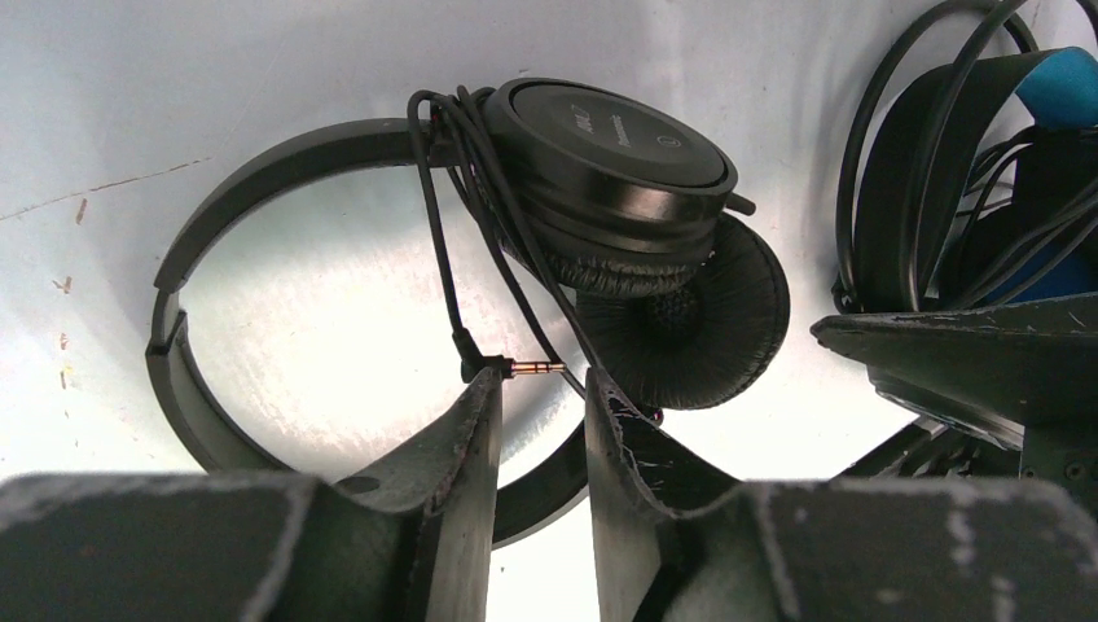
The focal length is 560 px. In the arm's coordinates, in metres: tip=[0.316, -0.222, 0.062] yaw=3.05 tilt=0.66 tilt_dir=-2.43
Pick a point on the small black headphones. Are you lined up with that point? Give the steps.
Small black headphones: at (592, 184)
Going straight down, the gripper lands at: (469, 305)
Offset right in the picture ≈ 0.009 m
Offset up in the picture ≈ 0.053 m
Picture right, in the arm's axes = (cos(yaw), sin(yaw)) = (cos(3.05), sin(3.05)) = (-0.996, 0.091)
Picture up, in the arm's axes = (-sin(yaw), cos(yaw)) = (-0.091, -0.996)
Move = offset right × picture right + offset up × picture up = 0.009 × (-0.996, 0.091) + 0.053 × (-0.091, -0.996) = (-0.014, -0.052) m
Goal = tip + move = (0.316, -0.222) + (-0.014, -0.052) = (0.302, -0.274) m
Length of the move = √((-0.014)² + (-0.052)²) = 0.054 m
Lined up (within 0.02 m)? 0.054 ≥ 0.02, so no
